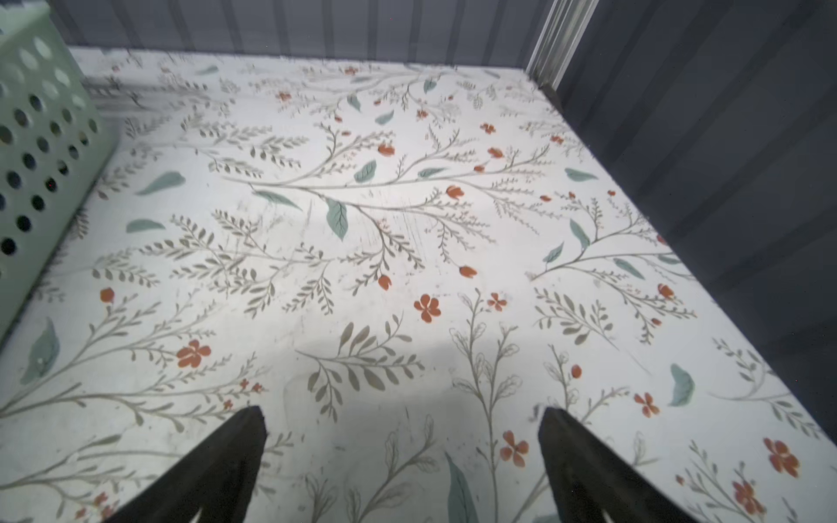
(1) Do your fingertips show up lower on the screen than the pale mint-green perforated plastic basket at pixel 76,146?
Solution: Yes.
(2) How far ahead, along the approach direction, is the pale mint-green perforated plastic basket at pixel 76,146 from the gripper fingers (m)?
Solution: Estimated 0.148 metres.
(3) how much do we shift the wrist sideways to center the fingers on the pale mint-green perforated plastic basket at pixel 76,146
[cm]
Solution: 23.0 centimetres left or so.
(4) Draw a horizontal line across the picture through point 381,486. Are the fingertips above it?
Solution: Yes.
